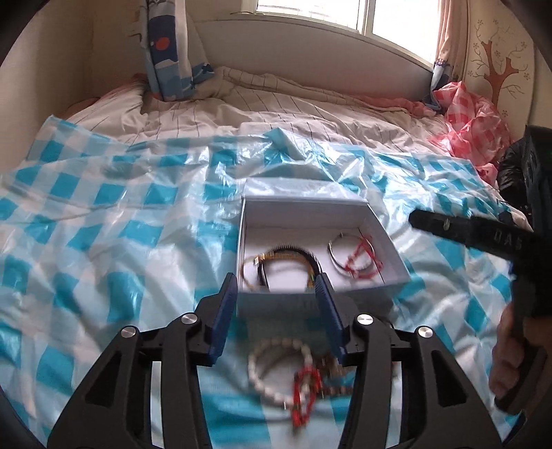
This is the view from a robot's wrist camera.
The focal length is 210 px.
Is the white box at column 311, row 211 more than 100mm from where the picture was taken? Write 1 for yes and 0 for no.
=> 1
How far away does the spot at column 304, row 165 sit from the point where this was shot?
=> I'd say 420mm.
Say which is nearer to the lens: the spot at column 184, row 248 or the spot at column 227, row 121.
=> The spot at column 184, row 248 is in front.
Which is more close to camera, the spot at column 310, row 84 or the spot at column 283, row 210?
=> The spot at column 283, row 210 is closest.
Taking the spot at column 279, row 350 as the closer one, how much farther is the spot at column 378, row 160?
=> Close to 317mm.
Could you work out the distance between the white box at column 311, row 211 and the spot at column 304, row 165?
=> I'd say 168mm.
